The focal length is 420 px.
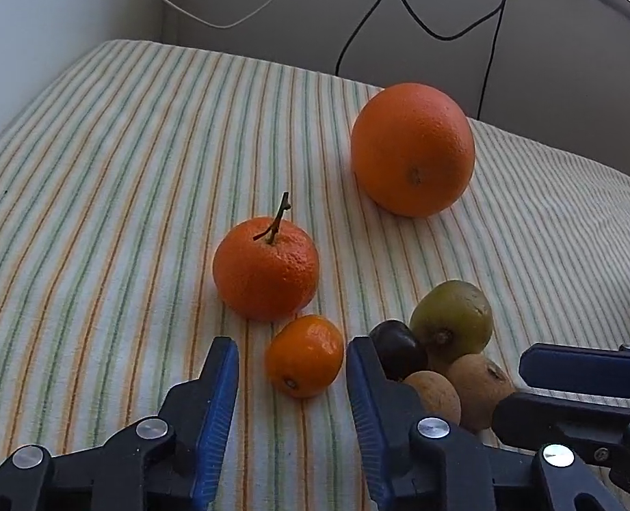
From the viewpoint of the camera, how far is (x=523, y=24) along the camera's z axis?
0.423m

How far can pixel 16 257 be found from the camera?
5.31 inches

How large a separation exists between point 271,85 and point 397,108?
11.9 cm

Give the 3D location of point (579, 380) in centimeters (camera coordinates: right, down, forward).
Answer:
(10.7, 5.1, 14.0)

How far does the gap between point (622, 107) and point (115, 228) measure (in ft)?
2.269

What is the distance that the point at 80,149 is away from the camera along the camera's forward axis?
0.598ft

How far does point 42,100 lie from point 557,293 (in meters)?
0.318

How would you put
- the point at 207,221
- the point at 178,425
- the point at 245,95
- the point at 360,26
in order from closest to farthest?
the point at 178,425
the point at 207,221
the point at 245,95
the point at 360,26

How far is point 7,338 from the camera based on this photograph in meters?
0.114

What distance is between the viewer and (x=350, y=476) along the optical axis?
4.70 inches

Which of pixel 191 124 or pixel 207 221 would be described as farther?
pixel 191 124

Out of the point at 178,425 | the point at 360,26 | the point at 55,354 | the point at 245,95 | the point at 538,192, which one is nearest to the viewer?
the point at 178,425

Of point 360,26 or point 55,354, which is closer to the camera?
point 55,354

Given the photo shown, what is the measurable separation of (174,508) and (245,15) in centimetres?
47.7

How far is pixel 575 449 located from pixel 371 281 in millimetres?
107

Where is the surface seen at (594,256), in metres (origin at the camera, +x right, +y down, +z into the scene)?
(0.190, 0.002, 0.241)

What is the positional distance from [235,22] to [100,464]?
472 mm

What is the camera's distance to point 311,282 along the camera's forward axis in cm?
14.5

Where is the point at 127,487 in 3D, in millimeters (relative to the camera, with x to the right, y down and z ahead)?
(-33, 42, 62)

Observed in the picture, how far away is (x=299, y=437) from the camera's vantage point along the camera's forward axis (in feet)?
0.409

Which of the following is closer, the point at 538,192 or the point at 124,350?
the point at 124,350

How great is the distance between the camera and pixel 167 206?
0.175 metres

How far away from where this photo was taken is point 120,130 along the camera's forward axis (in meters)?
0.199
